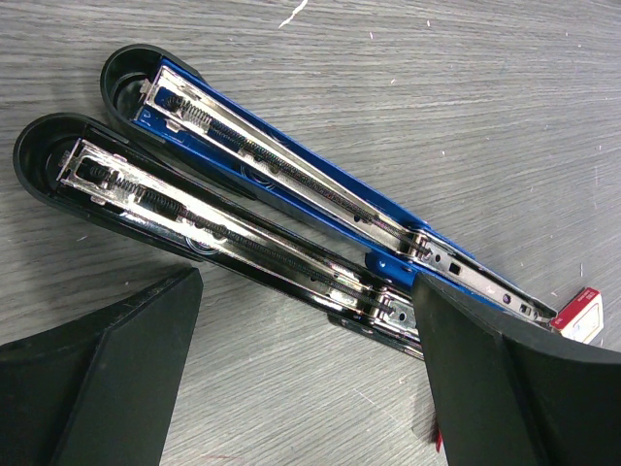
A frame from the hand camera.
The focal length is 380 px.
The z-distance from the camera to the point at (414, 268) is 182mm.
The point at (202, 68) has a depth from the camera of 145mm.
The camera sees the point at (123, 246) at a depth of 137mm.
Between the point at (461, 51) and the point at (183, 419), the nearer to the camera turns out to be the point at (183, 419).
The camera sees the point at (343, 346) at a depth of 198mm.
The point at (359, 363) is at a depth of 205mm.
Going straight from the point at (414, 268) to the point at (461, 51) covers 136mm.
